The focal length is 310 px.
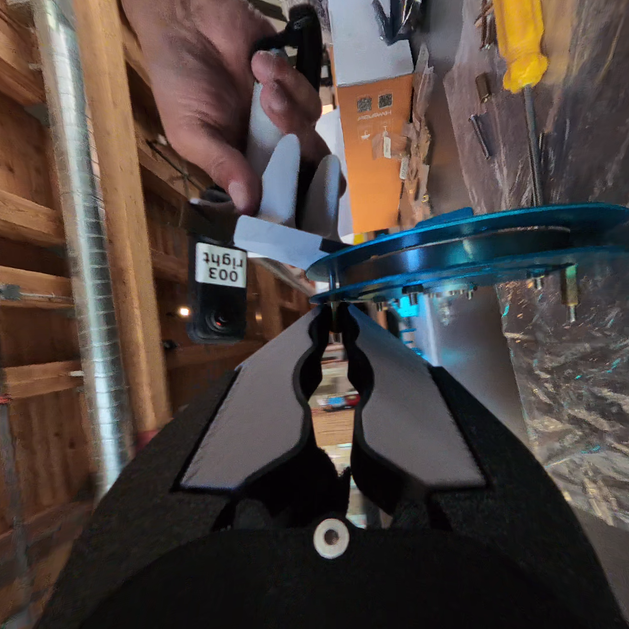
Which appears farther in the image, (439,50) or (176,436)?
(439,50)

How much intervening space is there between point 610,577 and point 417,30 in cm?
45.1

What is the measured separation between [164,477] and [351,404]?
285.6 cm

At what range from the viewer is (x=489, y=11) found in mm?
184

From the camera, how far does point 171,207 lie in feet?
16.23

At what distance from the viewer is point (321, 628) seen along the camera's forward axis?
0.129 ft

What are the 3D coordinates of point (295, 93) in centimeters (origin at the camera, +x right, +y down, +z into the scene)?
(-0.8, -11.0, 16.8)

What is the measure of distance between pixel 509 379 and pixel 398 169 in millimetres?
381

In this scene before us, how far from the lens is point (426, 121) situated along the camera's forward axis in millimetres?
331

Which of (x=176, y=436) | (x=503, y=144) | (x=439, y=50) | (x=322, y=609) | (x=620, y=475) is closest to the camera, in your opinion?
(x=322, y=609)

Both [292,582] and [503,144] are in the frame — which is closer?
[292,582]

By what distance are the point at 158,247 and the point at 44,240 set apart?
1585 millimetres

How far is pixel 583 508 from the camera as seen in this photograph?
13.9 cm

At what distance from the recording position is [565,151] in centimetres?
13.4

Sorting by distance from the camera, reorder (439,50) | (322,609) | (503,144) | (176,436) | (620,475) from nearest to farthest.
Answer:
(322,609)
(176,436)
(620,475)
(503,144)
(439,50)

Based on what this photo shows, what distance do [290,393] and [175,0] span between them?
0.22 meters

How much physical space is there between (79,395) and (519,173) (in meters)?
3.69

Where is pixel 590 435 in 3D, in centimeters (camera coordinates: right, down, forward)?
(12.6, 5.6, 13.1)

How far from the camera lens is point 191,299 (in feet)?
0.81

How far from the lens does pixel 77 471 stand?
2.83 metres

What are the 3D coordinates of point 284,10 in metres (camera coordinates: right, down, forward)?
(-0.045, -0.497, 0.561)

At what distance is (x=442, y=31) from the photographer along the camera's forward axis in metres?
0.26

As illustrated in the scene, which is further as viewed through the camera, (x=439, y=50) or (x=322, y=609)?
(x=439, y=50)
